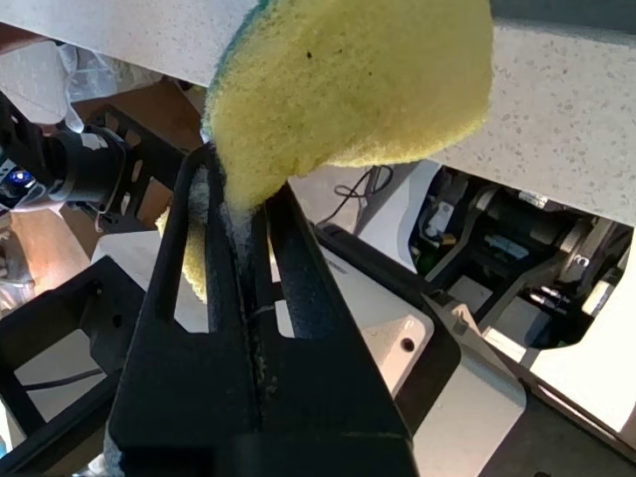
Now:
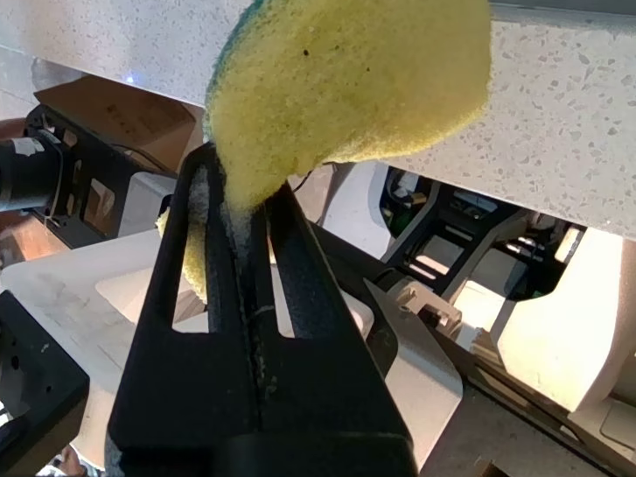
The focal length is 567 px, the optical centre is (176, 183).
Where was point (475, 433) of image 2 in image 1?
[535, 446]
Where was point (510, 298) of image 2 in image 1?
[533, 347]
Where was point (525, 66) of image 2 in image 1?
[630, 86]
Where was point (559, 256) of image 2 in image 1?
[586, 309]
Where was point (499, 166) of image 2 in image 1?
[593, 179]
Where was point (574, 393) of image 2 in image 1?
hidden
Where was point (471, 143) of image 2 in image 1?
[566, 156]
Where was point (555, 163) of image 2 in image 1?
out of view
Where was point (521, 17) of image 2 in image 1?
[631, 40]
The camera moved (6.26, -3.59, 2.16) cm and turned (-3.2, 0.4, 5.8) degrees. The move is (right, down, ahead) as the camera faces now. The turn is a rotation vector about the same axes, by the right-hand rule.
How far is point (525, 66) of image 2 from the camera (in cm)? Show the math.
Match in image 1: (630, 86)
Lens distortion: too large to triangulate
Estimated depth ≈ 27.7 cm
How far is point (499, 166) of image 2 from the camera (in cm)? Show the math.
Match in image 1: (593, 179)
Lens distortion: small
Without the rotation = (593, 179) rotated by (3.2, -0.4, -5.8) degrees = (584, 106)
Shift in x = 584 - 499 = 85 px
Pixels from centre = 584 - 176 = 408 px
Depth = (focal length · move right - pixels from centre · move ahead) / shift = (567 · 6.26 - 408 · 2.16) / 85 = (3549.42 - 881.28) / 85 = 2668.14 / 85 = 31.4 cm
